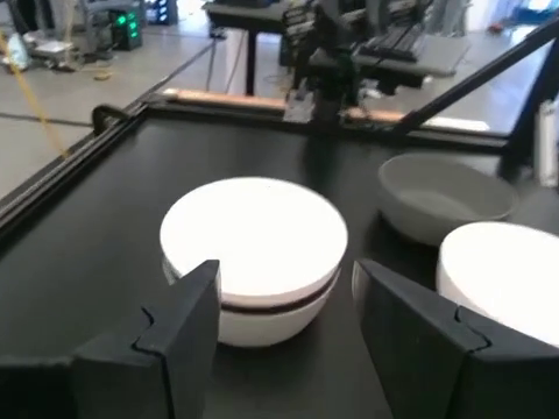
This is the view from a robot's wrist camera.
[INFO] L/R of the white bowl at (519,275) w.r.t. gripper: right
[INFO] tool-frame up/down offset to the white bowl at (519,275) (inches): down: 5.5
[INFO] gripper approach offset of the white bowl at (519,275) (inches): 9.9
